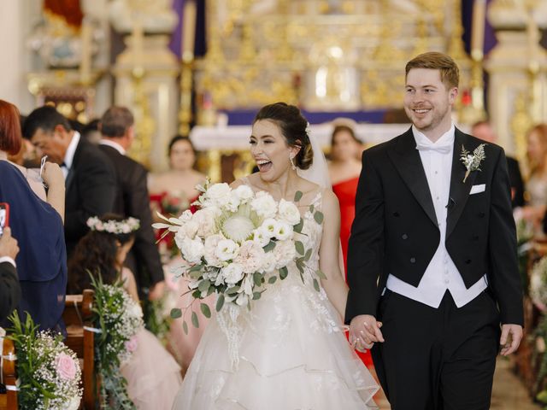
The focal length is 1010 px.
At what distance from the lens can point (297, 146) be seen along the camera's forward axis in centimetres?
511

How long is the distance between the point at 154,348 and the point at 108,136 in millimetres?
1660

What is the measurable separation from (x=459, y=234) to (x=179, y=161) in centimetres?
558

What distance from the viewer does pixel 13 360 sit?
406 cm

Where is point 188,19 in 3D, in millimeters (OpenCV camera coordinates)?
(-1180, -2579, 14062)

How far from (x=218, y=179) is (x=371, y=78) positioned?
2.65 meters

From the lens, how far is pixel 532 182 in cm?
973

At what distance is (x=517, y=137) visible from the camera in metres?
13.5

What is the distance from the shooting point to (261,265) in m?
4.52

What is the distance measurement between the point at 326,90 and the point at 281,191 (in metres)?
9.24

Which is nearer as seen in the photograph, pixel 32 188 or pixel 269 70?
pixel 32 188

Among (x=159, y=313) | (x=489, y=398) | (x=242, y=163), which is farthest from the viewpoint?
(x=242, y=163)

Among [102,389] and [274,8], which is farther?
[274,8]

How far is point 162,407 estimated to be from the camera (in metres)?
6.33

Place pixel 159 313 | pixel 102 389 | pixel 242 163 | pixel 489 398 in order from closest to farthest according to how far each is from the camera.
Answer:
pixel 489 398, pixel 102 389, pixel 159 313, pixel 242 163

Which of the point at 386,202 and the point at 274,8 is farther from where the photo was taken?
the point at 274,8

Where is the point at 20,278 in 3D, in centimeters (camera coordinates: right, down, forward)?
(-115, 33, 462)

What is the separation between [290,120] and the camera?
198 inches

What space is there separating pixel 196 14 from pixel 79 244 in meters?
9.28

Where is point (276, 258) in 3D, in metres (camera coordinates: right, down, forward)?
(0.01, 0.24, 4.58)

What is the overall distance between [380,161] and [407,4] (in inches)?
410

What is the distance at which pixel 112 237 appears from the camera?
6.27 meters

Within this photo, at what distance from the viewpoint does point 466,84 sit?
46.6 ft
